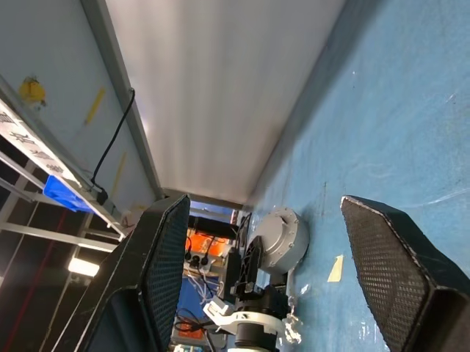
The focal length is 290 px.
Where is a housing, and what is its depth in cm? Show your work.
Location: (283, 237)
Opposite edges: (261, 260), (300, 219)
Apparent span = √((300 - 261)² + (260 - 219)²) = 57 px
Physical span ≈ 7.8 cm
Distance = focal length × physical span / apparent span = 290 × 7.8 / 57 = 39.7 cm
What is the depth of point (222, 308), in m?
0.380
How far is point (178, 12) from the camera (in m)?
0.575
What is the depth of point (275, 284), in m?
0.431
